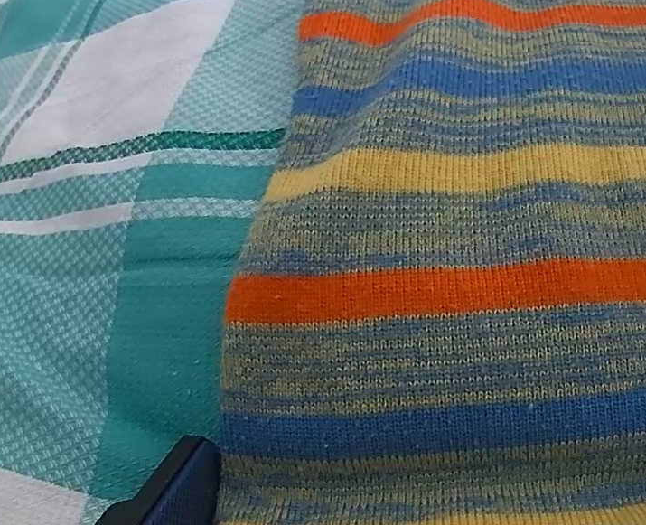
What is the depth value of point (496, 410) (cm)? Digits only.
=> 8.7
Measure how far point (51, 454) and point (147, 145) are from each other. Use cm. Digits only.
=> 8.5
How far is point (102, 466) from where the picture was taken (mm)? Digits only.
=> 100
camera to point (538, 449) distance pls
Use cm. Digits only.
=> 8.3
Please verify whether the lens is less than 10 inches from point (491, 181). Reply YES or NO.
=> YES.
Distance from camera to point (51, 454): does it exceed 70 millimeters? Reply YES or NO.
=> YES.
